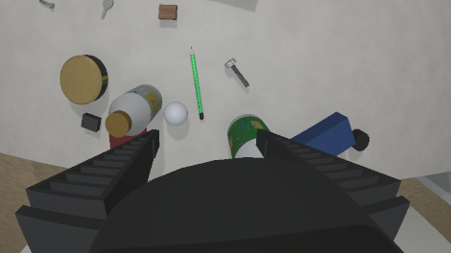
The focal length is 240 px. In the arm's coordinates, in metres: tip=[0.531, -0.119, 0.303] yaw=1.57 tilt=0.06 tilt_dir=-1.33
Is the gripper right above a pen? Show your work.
Pen: at (197, 84)
Where the gripper would land: (208, 85)
Gap right in the image ≈ -0.018 m
Gap up in the image ≈ 0.002 m
Image right, in the arm's axes = (cos(yaw), sin(yaw)) = (cos(1.57), sin(1.57)) = (0.001, 1.000)
Image up, in the arm's axes = (-sin(yaw), cos(yaw)) = (-1.000, 0.001)
Move = gap right × image right + gap up × image up = -0.018 × (0.001, 1.000) + 0.002 × (-1.000, 0.001) = (-0.002, -0.018) m
New position = tip + move = (0.531, -0.119) + (-0.002, -0.018) = (0.529, -0.137) m
Distance to move = √((-0.002)² + (-0.018)²) = 0.018 m
Lined up (within 0.02 m)? 0.018 < 0.02, so yes
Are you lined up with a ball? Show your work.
Ball: at (176, 113)
Where the gripper would land: (208, 85)
Gap right in the image ≈ -0.049 m
Gap up in the image ≈ -0.038 m
Image right, in the arm's axes = (cos(yaw), sin(yaw)) = (cos(1.57), sin(1.57)) = (0.001, 1.000)
Image up, in the arm's axes = (-sin(yaw), cos(yaw)) = (-1.000, 0.001)
Move = gap right × image right + gap up × image up = -0.049 × (0.001, 1.000) + (-0.038) × (-1.000, 0.001) = (0.038, -0.049) m
New position = tip + move = (0.531, -0.119) + (0.038, -0.049) = (0.569, -0.168) m
Distance to move = √(0.038² + (-0.049)²) = 0.062 m
Lined up (within 0.02 m)? 0.062 ≥ 0.02, so no
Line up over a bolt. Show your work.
Bolt: at (236, 71)
Where the gripper would land: (208, 85)
Gap right in the image ≈ 0.044 m
Gap up in the image ≈ 0.025 m
Image right, in the arm's axes = (cos(yaw), sin(yaw)) = (cos(1.57), sin(1.57)) = (0.001, 1.000)
Image up, in the arm's axes = (-sin(yaw), cos(yaw)) = (-1.000, 0.001)
Move = gap right × image right + gap up × image up = 0.044 × (0.001, 1.000) + 0.025 × (-1.000, 0.001) = (-0.025, 0.044) m
New position = tip + move = (0.531, -0.119) + (-0.025, 0.044) = (0.506, -0.075) m
Distance to move = √((-0.025)² + 0.044²) = 0.051 m
Lined up to begin with (within 0.02 m)? 0.051 ≥ 0.02, so no
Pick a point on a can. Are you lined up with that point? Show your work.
Can: at (83, 79)
Where the gripper would land: (208, 85)
Gap right in the image ≈ -0.204 m
Gap up in the image ≈ 0.015 m
Image right, in the arm's axes = (cos(yaw), sin(yaw)) = (cos(1.57), sin(1.57)) = (0.001, 1.000)
Image up, in the arm's axes = (-sin(yaw), cos(yaw)) = (-1.000, 0.001)
Move = gap right × image right + gap up × image up = -0.204 × (0.001, 1.000) + 0.015 × (-1.000, 0.001) = (-0.015, -0.204) m
New position = tip + move = (0.531, -0.119) + (-0.015, -0.204) = (0.516, -0.323) m
Distance to move = √((-0.015)² + (-0.204)²) = 0.205 m
Lined up (within 0.02 m)? 0.205 ≥ 0.02, so no
